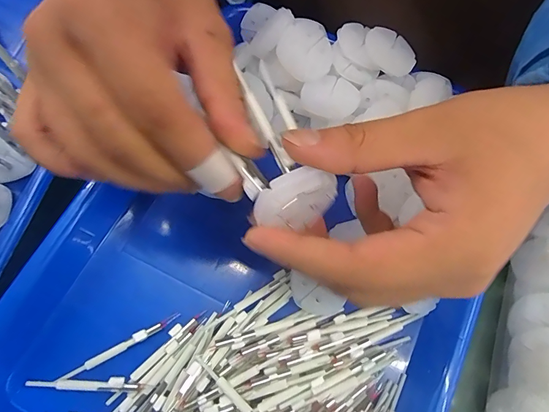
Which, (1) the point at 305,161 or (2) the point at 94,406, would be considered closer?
(1) the point at 305,161

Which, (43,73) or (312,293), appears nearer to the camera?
(43,73)

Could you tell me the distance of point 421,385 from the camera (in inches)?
8.27

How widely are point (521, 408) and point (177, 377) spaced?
191 millimetres

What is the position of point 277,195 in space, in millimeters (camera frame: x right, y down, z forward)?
(1, -4, 146)

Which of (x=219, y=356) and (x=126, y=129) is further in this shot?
(x=219, y=356)

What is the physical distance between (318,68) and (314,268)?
15.9cm

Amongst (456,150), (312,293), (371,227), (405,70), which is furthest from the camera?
(405,70)

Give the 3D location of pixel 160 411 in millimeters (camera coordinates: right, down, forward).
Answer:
(-63, 115, 212)

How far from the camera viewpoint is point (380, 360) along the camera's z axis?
0.694 ft

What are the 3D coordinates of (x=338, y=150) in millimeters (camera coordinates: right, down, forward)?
(25, -21, 144)

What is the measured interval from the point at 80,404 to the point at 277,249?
16.2cm

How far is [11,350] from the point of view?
222mm

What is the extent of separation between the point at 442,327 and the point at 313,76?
179 millimetres

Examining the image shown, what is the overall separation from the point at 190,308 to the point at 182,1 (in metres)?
0.172

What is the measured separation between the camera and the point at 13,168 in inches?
10.31

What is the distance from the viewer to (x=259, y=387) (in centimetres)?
20.9

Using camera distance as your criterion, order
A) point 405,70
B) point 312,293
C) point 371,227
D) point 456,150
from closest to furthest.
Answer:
point 456,150 → point 371,227 → point 312,293 → point 405,70

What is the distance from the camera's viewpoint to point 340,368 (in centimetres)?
21.1

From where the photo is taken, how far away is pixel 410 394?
0.213 metres

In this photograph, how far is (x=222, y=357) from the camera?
21.9cm

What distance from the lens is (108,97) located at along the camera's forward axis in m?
0.144

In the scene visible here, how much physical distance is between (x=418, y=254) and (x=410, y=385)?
0.413 feet
